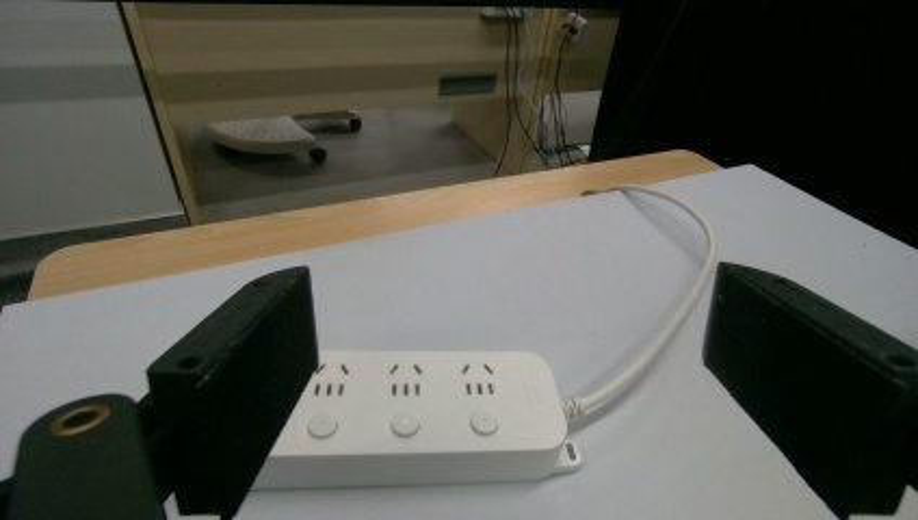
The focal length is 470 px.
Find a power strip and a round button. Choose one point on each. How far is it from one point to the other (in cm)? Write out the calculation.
Power strip: at (410, 417), depth ≈ 24.7 cm
Round button: at (323, 423), depth ≈ 23.8 cm
Difference in the image plane ≈ 4.3 cm
Depth difference = 24.7 - 23.8 = 0.9 cm
Straight-line distance = √(difference in the image plane² + depth difference²) = √(4.3² + 0.9²) = 4.4 cm
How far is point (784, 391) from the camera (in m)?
0.077
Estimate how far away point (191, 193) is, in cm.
136.2
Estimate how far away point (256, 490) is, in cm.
24.0
